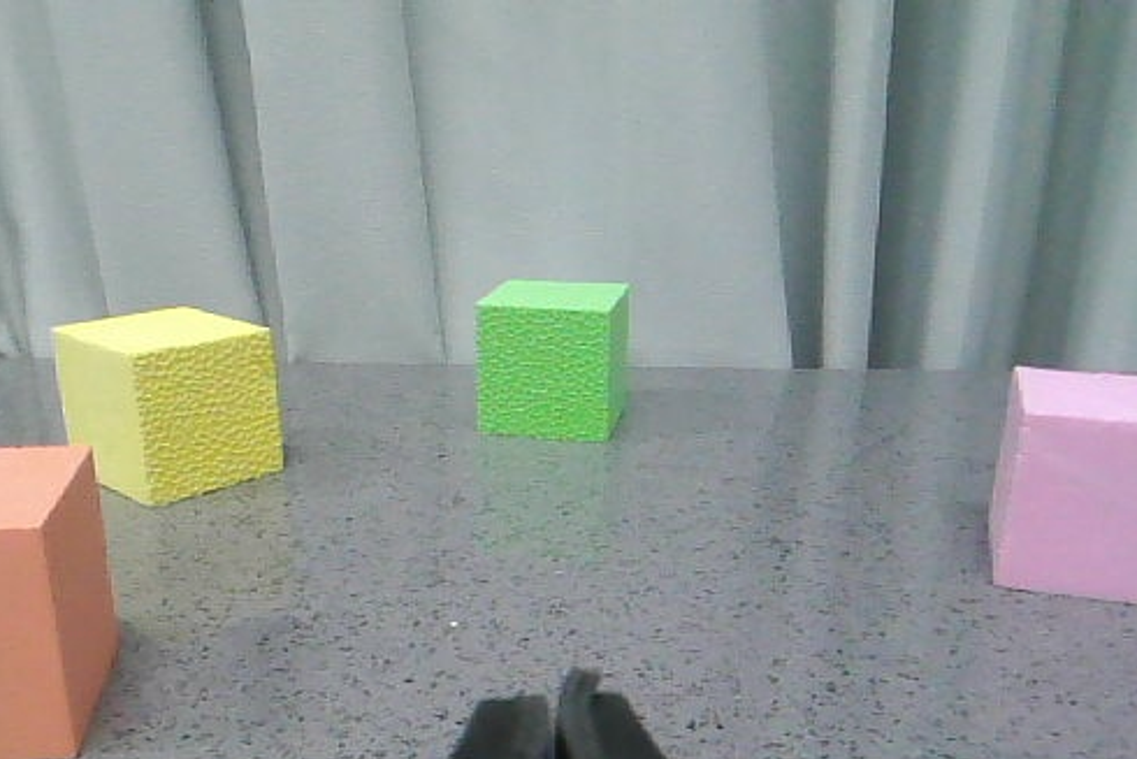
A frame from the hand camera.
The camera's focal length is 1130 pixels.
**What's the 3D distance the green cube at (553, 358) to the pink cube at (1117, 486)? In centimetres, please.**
approximately 23.7 cm

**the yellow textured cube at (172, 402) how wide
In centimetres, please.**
approximately 8.5 cm

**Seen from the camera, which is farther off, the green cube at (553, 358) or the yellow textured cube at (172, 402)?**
the green cube

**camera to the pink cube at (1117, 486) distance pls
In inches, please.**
approximately 13.8 in

